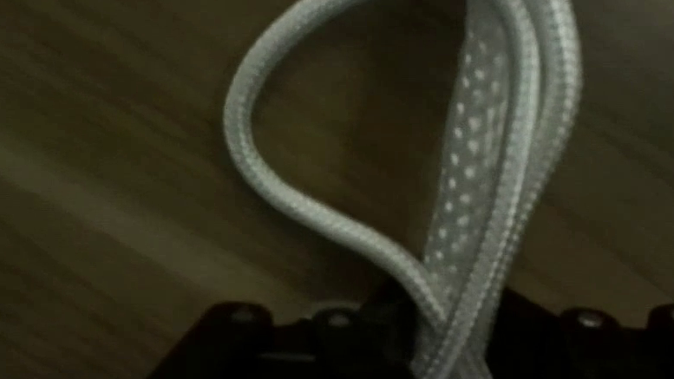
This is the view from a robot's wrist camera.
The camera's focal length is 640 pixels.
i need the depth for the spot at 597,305 7 inches.
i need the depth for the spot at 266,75 6 inches.
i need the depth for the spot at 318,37 6 inches.
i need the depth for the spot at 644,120 6 inches.
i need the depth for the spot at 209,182 6 inches.
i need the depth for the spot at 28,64 6 inches.
